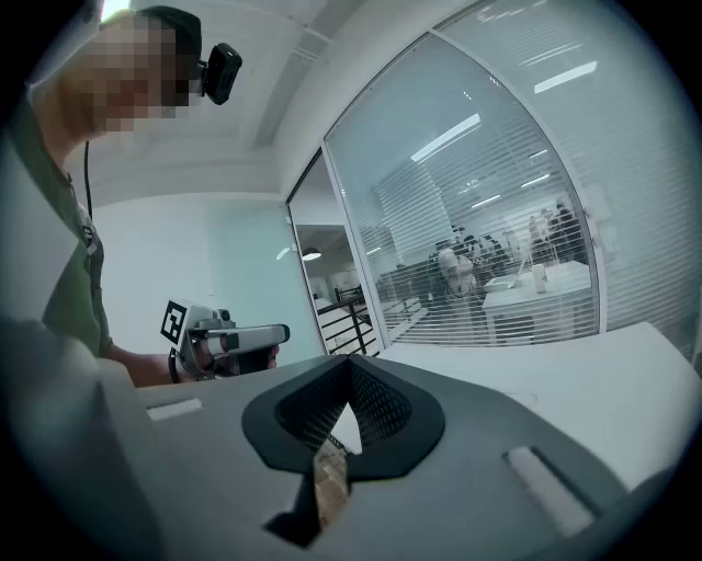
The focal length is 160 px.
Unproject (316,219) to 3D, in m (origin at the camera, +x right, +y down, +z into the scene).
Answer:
(-0.436, -0.704, 1.969)

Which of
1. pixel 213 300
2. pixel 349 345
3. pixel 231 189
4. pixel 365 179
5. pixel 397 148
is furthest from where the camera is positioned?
pixel 349 345

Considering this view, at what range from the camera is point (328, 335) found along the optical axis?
78.74 inches

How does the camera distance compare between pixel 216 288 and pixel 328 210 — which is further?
pixel 328 210

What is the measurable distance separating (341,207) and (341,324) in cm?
165.8

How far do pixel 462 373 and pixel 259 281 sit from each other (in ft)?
5.526

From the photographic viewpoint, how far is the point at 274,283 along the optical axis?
157.8cm

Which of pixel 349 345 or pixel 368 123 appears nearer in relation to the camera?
pixel 368 123

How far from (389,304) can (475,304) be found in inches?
17.76

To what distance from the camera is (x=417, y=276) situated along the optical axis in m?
0.776

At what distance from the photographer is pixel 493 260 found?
1.678 ft

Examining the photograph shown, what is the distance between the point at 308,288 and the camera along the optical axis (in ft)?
5.671

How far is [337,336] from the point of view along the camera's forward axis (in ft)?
7.030

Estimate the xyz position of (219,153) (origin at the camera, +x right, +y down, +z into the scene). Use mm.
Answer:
(-1686, -1572, 1492)

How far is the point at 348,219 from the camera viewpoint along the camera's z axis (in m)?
1.039

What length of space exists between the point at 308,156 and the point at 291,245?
92.4 centimetres

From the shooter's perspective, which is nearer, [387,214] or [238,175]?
[387,214]

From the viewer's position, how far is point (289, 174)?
1.585 m

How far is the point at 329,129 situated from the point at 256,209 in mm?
1146

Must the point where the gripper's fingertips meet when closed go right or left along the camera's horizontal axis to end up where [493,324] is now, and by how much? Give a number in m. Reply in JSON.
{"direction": "right", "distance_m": 0.569}

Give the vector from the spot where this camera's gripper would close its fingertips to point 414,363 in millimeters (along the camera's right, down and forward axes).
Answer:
(274, 320, 532)

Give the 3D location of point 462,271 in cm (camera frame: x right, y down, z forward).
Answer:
(45.7, -2.2, 61.1)

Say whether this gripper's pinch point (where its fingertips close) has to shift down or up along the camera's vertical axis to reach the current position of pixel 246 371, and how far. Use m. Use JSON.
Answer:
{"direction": "down", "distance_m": 0.081}

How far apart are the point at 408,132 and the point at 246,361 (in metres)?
1.022

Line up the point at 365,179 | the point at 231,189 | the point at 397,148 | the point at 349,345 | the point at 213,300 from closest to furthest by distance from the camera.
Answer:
the point at 397,148 < the point at 365,179 < the point at 213,300 < the point at 231,189 < the point at 349,345

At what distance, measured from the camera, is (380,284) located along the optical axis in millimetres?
960

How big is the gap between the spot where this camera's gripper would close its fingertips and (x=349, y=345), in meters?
2.400
